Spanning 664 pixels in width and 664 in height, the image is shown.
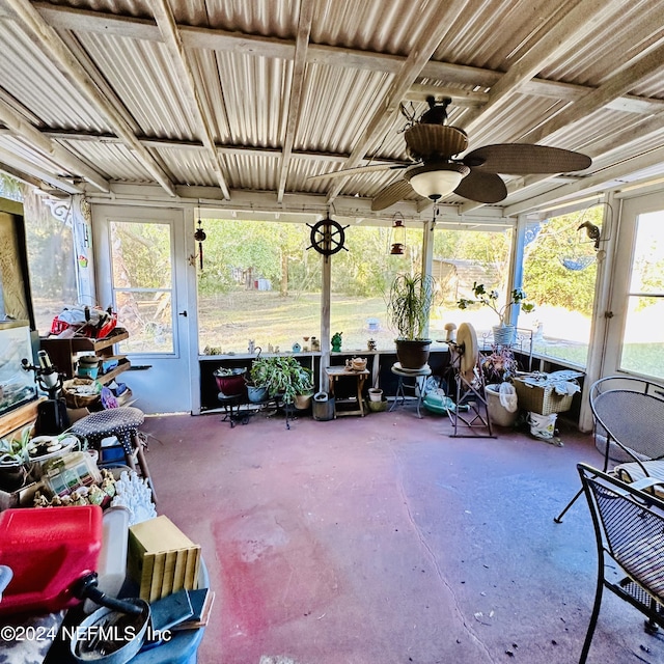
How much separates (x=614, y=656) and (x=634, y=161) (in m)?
3.24

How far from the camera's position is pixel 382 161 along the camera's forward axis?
9.50ft

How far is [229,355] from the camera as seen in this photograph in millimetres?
4215

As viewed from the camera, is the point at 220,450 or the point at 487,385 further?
the point at 487,385

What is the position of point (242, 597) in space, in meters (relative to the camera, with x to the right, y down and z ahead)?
(-0.44, 1.31, 1.74)

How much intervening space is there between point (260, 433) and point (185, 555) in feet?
8.38

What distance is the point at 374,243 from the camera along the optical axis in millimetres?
4504

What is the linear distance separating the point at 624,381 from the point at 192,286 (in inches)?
178

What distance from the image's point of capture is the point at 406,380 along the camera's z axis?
462 cm

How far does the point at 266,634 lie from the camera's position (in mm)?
1546

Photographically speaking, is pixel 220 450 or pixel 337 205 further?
pixel 337 205

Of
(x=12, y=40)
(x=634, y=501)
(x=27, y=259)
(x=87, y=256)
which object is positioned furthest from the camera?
(x=87, y=256)

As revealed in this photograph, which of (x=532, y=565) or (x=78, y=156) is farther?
(x=78, y=156)

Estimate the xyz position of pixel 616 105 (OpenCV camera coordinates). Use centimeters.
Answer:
(157, -125, 194)

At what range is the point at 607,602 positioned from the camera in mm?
1714

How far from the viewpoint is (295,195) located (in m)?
4.08

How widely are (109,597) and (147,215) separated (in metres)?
3.77

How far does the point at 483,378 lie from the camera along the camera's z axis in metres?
4.16

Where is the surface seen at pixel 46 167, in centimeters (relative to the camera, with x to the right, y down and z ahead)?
(-248, -143, 306)

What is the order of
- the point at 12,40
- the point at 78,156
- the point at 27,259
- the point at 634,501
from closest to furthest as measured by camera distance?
the point at 634,501 < the point at 12,40 < the point at 27,259 < the point at 78,156

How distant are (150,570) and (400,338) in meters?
3.18

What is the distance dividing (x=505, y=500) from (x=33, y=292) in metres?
4.09

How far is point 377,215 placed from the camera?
429 centimetres
